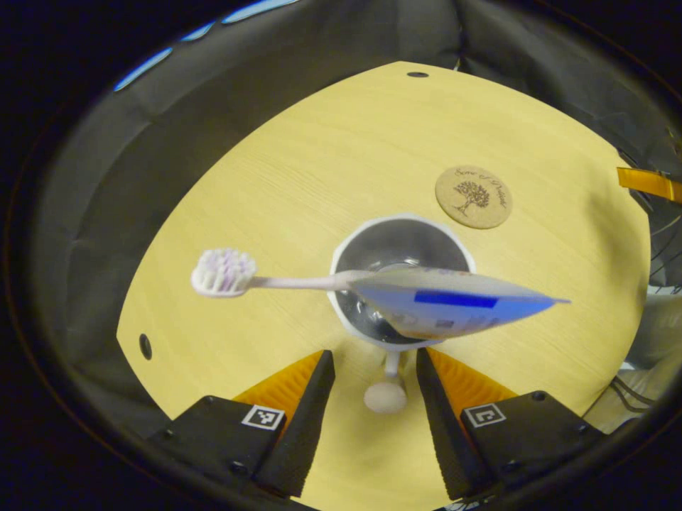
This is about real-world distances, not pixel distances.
Euclidean distance the spot at [516, 278] to the spot at [296, 104]	57 cm
Euclidean the spot at [279, 130]–the spot at [329, 336]	43 cm
sensor-to-spot at [520, 211] distance	21 cm
the spot at [296, 104] z distance from camera	42 cm
the spot at [512, 396] observed depth	6 cm
depth at the spot at [506, 160]	24 cm
the spot at [329, 336] range from camera	23 cm
camera depth of the spot at [279, 130]	38 cm
